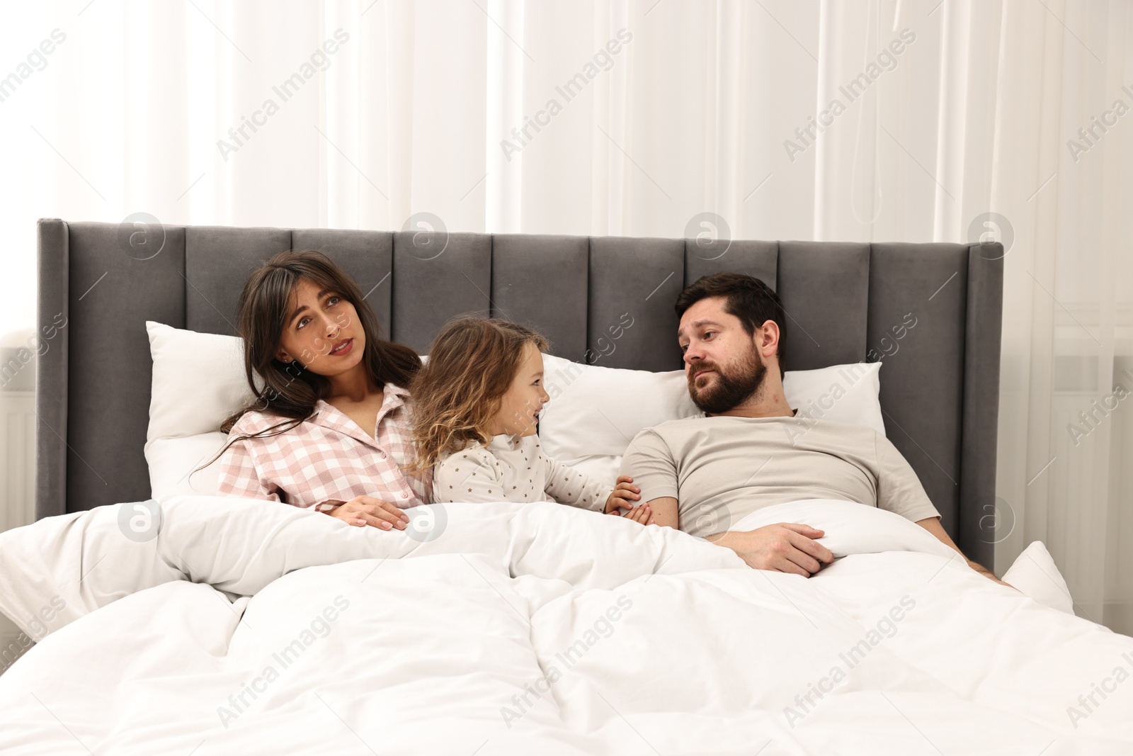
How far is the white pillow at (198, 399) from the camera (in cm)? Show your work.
Endpoints: (199, 332), (196, 495)
True span ≈ 31.5 cm
Apparent span = √((199 − 196)² + (495 − 332)²) = 163 px
Focal length ≈ 770 px
Depth = focal length × true span / apparent span = 770 × 31.5 / 163 = 148.8 cm
